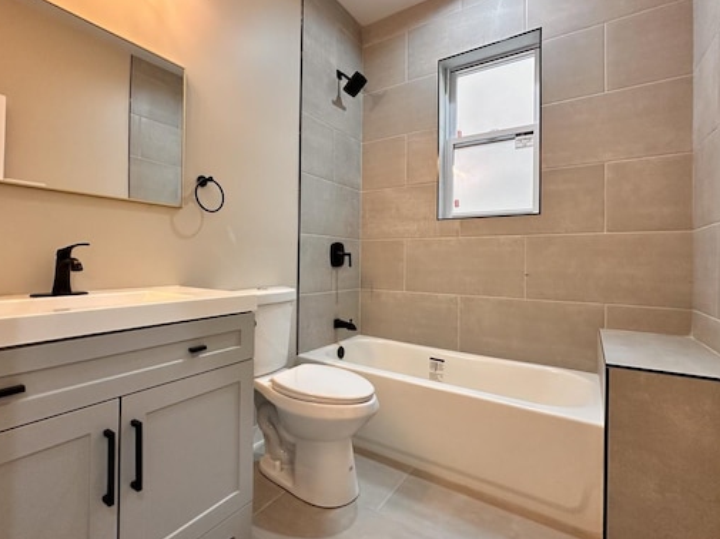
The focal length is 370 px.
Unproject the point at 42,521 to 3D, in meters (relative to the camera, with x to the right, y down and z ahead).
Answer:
(-0.72, 0.57, 0.77)

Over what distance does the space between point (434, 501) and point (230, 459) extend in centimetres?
95

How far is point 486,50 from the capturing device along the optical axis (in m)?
2.36

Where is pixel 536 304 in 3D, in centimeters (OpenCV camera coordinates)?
(99, 19, 222)

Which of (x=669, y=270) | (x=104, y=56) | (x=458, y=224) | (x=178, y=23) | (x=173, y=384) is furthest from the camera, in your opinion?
(x=458, y=224)

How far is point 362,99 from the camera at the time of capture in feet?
8.97

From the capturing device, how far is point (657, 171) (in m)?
1.95

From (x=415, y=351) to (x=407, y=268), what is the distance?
561 mm

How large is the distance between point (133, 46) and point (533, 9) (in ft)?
7.14

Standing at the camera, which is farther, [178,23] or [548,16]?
[548,16]

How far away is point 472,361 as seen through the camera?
7.60 ft

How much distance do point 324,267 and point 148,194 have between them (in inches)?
48.2

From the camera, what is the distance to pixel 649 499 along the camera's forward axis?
140 centimetres

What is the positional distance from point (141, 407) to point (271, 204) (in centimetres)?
130

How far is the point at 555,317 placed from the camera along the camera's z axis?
218 centimetres

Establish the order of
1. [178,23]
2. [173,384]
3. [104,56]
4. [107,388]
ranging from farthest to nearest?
[178,23] > [104,56] > [173,384] > [107,388]

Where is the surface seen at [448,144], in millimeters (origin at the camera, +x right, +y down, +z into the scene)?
(594, -869, 2574)

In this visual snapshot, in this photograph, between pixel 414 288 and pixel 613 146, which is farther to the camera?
pixel 414 288

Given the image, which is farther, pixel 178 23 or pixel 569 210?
pixel 569 210

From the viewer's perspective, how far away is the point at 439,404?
1.80 m

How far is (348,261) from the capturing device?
105 inches

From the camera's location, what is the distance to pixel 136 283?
1.39m

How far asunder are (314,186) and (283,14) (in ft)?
3.27
